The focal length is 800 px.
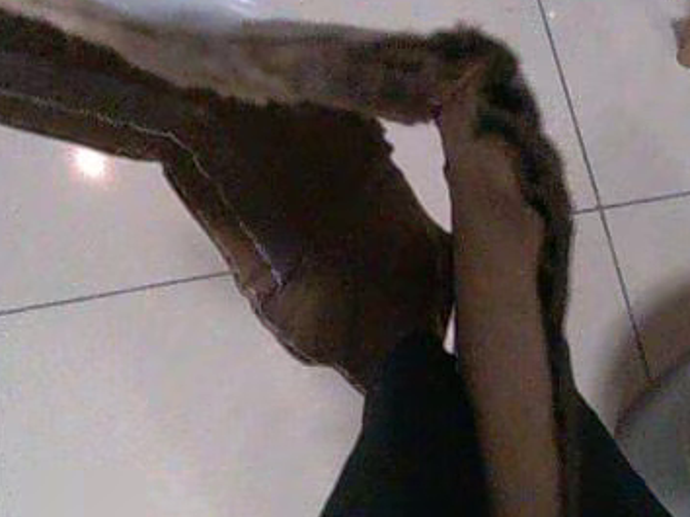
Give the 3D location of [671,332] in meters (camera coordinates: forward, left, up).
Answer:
(0.646, -0.276, -0.063)

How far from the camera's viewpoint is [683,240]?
0.675m

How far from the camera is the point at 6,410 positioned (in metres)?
0.662

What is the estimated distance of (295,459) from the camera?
63.1cm

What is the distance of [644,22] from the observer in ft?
2.466

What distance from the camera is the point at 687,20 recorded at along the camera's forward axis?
2.462 ft

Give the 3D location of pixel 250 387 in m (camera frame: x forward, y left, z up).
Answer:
(0.654, 0.078, -0.107)

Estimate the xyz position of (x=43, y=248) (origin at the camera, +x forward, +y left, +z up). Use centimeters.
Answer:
(70.7, 26.1, 0.7)

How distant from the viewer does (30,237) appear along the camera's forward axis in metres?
0.711

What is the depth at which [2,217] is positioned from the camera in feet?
2.359

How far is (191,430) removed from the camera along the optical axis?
0.645 meters

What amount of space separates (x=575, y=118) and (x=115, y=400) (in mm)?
476

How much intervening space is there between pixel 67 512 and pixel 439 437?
635 mm

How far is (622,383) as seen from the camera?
633 millimetres

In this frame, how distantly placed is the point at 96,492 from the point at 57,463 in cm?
4.1
